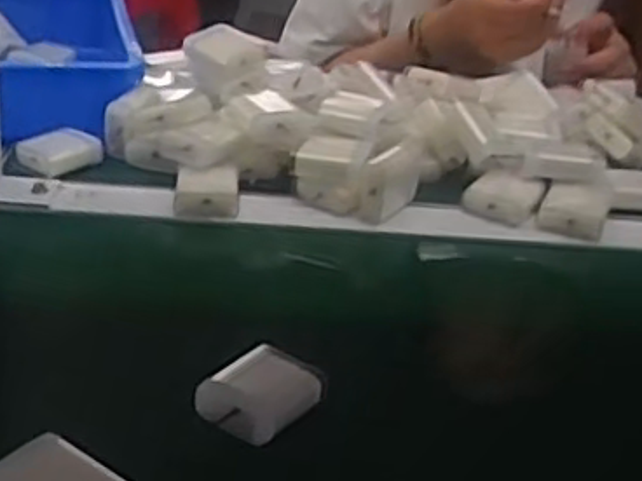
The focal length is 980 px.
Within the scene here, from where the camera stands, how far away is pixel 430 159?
2.366 ft

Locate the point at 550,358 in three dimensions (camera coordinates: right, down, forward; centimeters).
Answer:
(25.7, 13.3, 113.4)

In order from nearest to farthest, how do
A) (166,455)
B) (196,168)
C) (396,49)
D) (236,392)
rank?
1. (236,392)
2. (196,168)
3. (396,49)
4. (166,455)

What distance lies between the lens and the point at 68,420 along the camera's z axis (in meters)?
0.724

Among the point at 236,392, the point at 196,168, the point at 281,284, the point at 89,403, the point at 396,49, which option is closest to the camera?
the point at 236,392

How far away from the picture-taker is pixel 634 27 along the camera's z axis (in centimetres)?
102.7

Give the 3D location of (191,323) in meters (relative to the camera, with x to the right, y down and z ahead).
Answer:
(-0.101, 0.065, 0.756)

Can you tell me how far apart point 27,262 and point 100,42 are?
295 mm

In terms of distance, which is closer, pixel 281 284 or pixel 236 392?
pixel 236 392

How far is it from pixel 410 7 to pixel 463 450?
50.9 centimetres

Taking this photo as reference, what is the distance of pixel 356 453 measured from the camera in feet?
3.868

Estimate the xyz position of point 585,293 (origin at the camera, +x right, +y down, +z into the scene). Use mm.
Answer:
(289, 59, 1113)

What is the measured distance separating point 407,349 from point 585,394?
0.681 ft

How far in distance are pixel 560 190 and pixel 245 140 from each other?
0.720 feet

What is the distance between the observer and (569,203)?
680mm

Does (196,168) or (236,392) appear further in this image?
(196,168)

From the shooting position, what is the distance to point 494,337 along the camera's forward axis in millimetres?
1151

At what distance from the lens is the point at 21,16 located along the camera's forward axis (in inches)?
33.79

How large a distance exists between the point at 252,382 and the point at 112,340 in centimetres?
29.3

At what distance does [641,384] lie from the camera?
3.871 ft

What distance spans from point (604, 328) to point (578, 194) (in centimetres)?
46.8

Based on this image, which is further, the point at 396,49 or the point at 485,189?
the point at 396,49

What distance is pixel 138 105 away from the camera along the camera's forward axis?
68.5 cm
